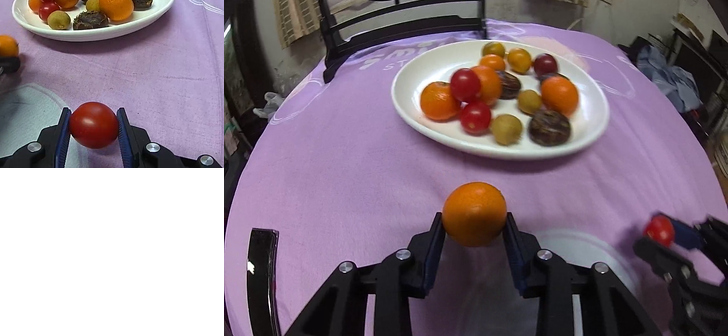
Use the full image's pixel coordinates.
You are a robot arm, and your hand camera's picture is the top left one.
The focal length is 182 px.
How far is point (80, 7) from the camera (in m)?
0.272
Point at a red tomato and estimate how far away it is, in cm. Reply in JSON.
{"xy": [94, 124], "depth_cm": 10.2}
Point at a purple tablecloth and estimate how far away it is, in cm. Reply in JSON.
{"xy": [211, 73], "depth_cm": 16.7}
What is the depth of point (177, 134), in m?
0.135
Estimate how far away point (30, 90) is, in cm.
18.6
